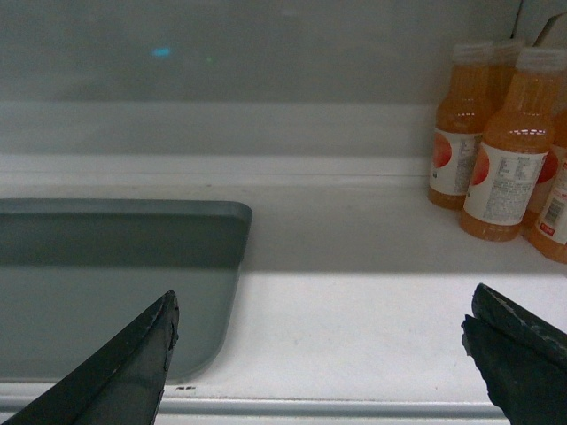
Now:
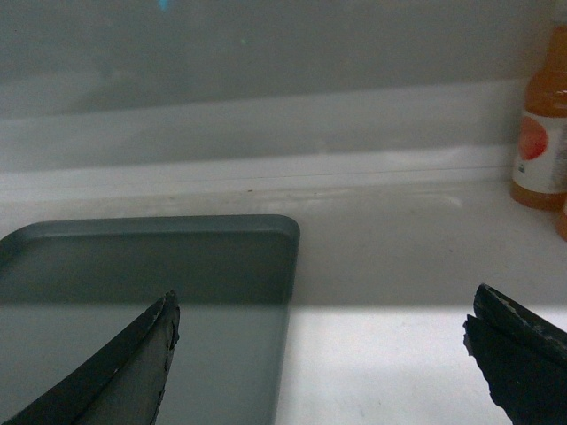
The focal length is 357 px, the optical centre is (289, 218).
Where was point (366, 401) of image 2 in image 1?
[299, 334]
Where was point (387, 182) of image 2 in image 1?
[330, 184]
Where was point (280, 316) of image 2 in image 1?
[231, 278]
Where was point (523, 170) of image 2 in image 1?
[435, 176]
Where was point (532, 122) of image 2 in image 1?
[440, 137]
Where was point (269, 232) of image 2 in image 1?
[226, 216]
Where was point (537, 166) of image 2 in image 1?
[445, 172]
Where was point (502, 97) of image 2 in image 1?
[422, 118]
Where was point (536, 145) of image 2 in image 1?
[444, 155]
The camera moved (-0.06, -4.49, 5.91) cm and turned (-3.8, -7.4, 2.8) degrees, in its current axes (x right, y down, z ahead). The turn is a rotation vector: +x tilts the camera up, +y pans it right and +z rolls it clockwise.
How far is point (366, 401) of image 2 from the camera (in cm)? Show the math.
In image 1: (299, 334)
Lens distortion: small
With the camera's turn undone = (299, 334) rotated by (3.8, 7.4, -2.8) degrees = (350, 308)
Parallax in y = 308 − 401 = -93 px
Pixels from centre = 308 − 218 = 90 px
Depth = (focal length × move down − pixels from centre × move ahead) / parallax = (357 × (-4.49) − 90 × 5.91) / (-93) = (-1602.93 − 531.9) / (-93) = -2134.83 / (-93) = 23.0 cm
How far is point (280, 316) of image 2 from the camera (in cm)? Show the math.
In image 1: (231, 278)
Lens distortion: small
With the camera's turn undone = (231, 278) rotated by (3.8, 7.4, -2.8) degrees = (280, 255)
Parallax in y = 255 − 316 = -61 px
Pixels from centre = 255 − 218 = 37 px
Depth = (focal length × move down − pixels from centre × move ahead) / parallax = (357 × (-4.49) − 37 × 5.91) / (-61) = (-1602.93 − 218.67) / (-61) = -1821.6 / (-61) = 29.9 cm
